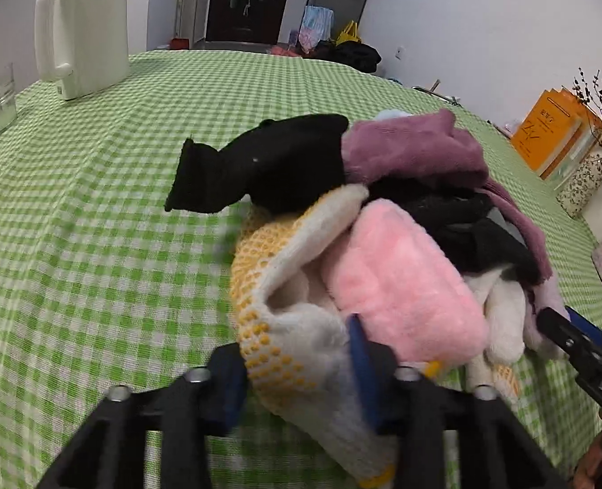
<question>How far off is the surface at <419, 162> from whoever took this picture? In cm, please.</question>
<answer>14.6 cm</answer>
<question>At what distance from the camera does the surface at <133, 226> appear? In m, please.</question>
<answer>0.152 m</answer>
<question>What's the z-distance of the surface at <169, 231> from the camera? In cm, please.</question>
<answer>15.6 cm</answer>
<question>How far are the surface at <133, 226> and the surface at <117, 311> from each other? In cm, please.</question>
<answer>5.9 cm</answer>
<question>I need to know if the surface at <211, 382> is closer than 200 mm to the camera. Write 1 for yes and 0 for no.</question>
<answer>1</answer>
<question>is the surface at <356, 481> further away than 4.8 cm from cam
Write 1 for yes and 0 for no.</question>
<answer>1</answer>
